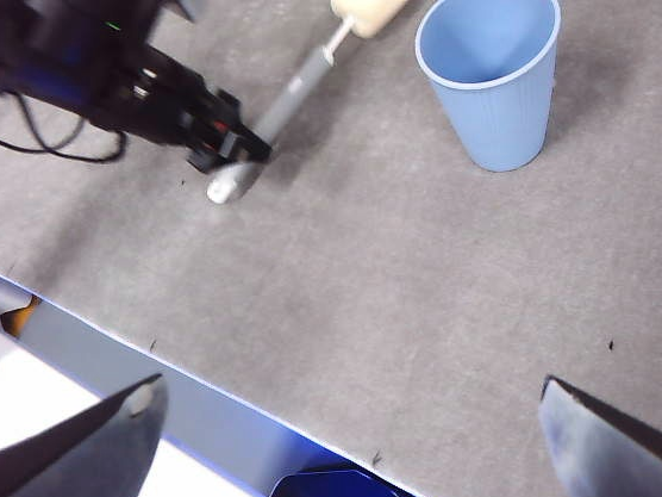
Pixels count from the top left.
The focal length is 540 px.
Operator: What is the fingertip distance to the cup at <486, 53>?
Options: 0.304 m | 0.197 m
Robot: 0.304 m
